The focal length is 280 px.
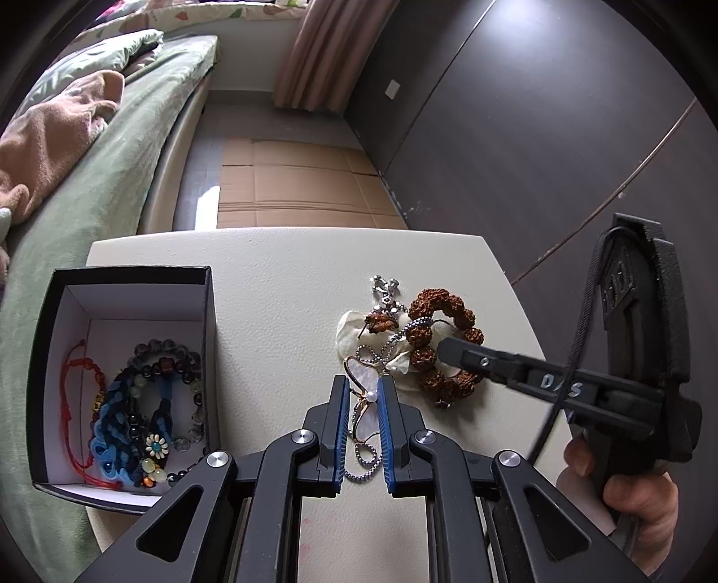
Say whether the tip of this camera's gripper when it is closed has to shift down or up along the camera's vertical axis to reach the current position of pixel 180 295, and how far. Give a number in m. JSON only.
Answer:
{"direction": "up", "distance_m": 0.044}

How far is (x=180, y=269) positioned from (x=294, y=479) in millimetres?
107

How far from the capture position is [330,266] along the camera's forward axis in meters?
0.224

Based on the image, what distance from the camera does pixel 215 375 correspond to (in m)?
0.148

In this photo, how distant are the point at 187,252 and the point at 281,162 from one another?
3.228 ft

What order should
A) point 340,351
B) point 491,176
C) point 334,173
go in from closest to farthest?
1. point 340,351
2. point 491,176
3. point 334,173

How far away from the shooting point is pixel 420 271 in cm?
26.1

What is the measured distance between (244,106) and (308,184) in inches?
31.43

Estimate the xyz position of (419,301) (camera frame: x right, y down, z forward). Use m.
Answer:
(0.044, -0.008, 0.207)

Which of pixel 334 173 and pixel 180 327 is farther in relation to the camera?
pixel 334 173

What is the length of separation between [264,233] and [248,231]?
0.014 metres

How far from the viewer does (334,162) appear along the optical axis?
108.6 cm

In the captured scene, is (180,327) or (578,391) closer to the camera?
(578,391)

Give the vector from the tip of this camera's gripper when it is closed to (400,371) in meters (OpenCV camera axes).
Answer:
(0.028, 0.008, 0.064)

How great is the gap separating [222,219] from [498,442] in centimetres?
86.2

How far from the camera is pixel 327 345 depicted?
7.50 inches

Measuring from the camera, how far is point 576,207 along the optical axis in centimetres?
45.8

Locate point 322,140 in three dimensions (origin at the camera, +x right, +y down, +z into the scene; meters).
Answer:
(-0.190, -0.837, 1.153)

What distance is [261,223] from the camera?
2.568 feet

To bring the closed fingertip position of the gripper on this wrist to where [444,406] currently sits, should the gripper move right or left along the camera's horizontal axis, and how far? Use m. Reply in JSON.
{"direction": "right", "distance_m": 0.064}

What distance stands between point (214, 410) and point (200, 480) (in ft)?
0.250

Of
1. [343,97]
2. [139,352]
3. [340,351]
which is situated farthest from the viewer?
[343,97]

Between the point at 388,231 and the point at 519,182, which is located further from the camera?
the point at 519,182

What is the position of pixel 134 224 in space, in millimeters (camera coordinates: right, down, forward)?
(-300, -117, 260)

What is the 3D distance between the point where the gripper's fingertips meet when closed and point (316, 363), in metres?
0.059

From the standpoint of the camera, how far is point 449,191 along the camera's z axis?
2.655 feet

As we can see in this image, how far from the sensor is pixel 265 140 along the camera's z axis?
1008 mm
